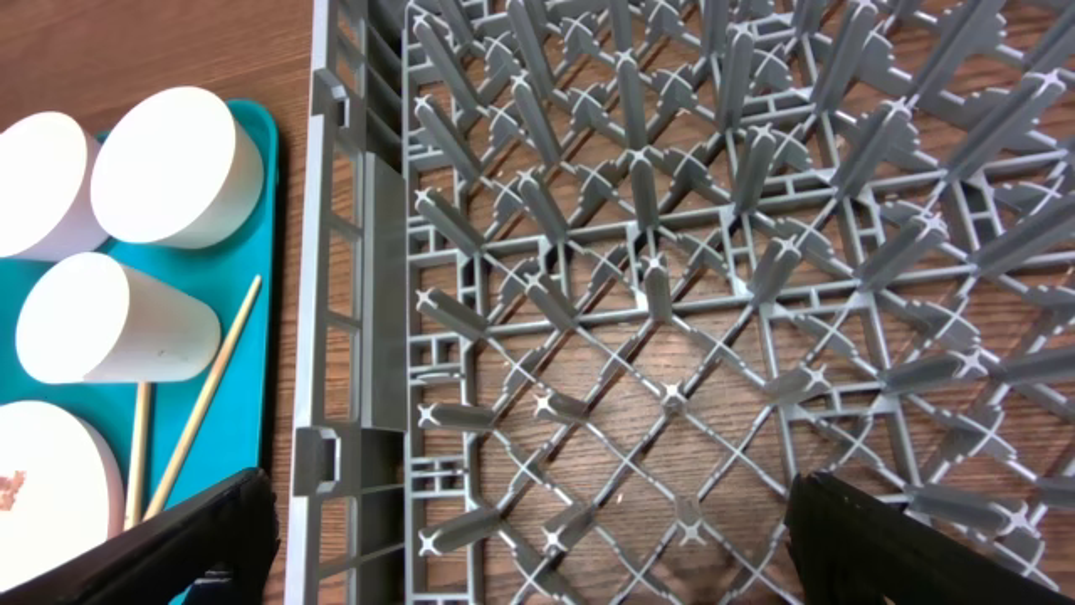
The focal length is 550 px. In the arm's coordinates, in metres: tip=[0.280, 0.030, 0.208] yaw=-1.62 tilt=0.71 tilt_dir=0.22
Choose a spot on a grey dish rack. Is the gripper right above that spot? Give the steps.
Grey dish rack: pixel (971, 207)
Going straight down, the gripper lands at: (622, 461)
Error right in the image ≈ 0.184 m
Error up in the image ≈ 0.127 m
Image right, in the arm's axes = (cos(yaw), sin(yaw)) = (cos(-1.62), sin(-1.62)) = (-0.049, -0.999)
Image up, in the arm's axes = (-sin(yaw), cos(yaw)) = (0.999, -0.049)
Move = error right × image right + error up × image up = 0.184 × (-0.049, -0.999) + 0.127 × (0.999, -0.049) = (0.118, -0.190) m
Goal = tip + move = (0.280, 0.030) + (0.118, -0.190) = (0.398, -0.160) m
Length of the move = √(0.118² + (-0.190)²) = 0.224 m
Lined up (within 0.02 m)? 0.224 ≥ 0.02, so no
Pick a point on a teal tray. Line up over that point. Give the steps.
Teal tray: pixel (210, 271)
Going straight down, the gripper lands at: (622, 461)
Error right in the image ≈ -0.299 m
Error up in the image ≈ 0.130 m
Image right, in the arm's axes = (cos(yaw), sin(yaw)) = (cos(-1.62), sin(-1.62)) = (-0.049, -0.999)
Image up, in the arm's axes = (-sin(yaw), cos(yaw)) = (0.999, -0.049)
Move = error right × image right + error up × image up = -0.299 × (-0.049, -0.999) + 0.130 × (0.999, -0.049) = (0.145, 0.292) m
Goal = tip + move = (0.280, 0.030) + (0.145, 0.292) = (0.425, 0.322) m
Length of the move = √(0.145² + 0.292²) = 0.326 m
Lined up already (within 0.02 m)? 0.326 ≥ 0.02, so no
